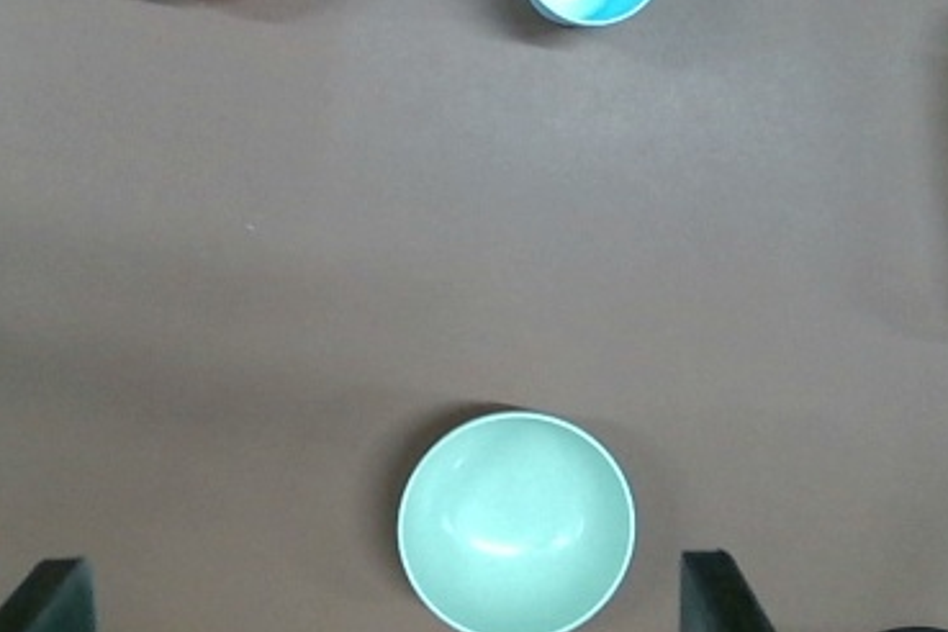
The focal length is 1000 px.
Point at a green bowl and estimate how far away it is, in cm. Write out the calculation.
Location: (515, 509)
Edge pixels: (399, 527), (633, 527)
Apparent size = 633 - 399 = 234 px
Actual size ≈ 13.6 cm
Distance = focal length * actual size / apparent size = 1000 * 13.6 / 234 = 58.1 cm
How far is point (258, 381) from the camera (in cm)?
60.3
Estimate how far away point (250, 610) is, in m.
0.611
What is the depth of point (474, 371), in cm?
60.8
